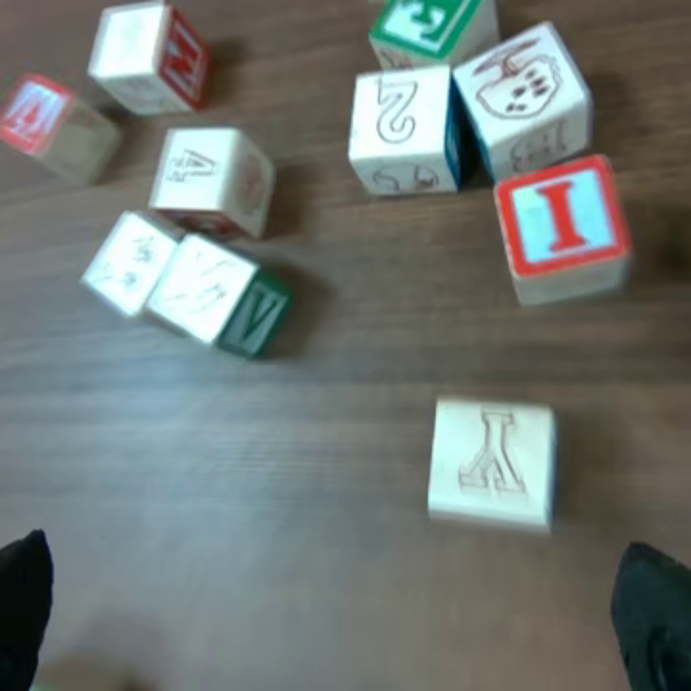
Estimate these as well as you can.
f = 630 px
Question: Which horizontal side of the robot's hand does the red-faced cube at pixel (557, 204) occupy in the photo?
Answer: Right.

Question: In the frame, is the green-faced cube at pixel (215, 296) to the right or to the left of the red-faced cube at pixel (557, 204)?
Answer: Left.

